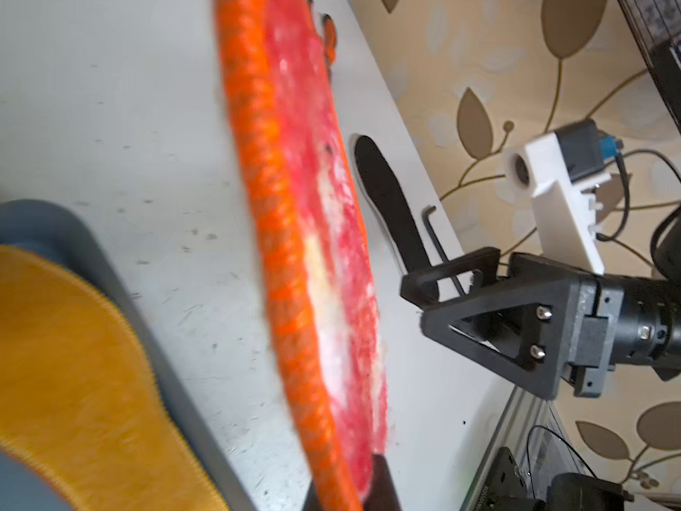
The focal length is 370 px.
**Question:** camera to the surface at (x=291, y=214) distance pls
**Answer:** 63 mm

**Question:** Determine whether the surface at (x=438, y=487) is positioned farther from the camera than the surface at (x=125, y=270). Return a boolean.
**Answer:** true

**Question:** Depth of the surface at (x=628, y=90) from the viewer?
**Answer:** 496 mm

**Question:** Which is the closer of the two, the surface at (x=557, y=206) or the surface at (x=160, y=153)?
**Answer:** the surface at (x=557, y=206)

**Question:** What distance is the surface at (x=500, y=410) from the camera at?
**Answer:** 544 mm

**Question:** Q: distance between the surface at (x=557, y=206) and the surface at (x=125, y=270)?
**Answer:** 287 mm

